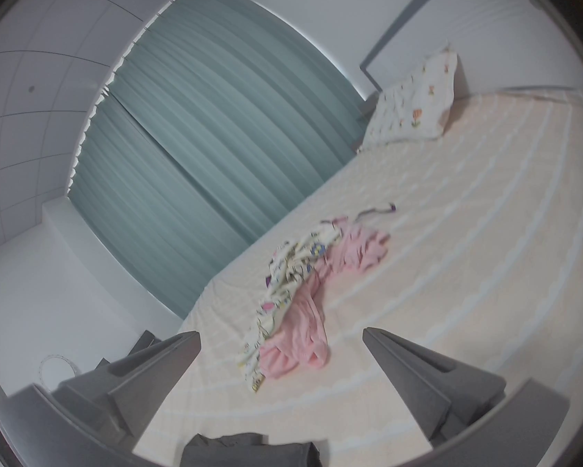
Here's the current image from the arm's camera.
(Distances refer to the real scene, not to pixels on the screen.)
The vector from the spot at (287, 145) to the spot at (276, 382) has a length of 1.52m.
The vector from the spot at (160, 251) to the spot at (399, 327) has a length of 2.28m.
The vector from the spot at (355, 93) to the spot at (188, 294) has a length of 2.80m.
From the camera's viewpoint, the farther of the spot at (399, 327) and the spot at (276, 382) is the spot at (276, 382).
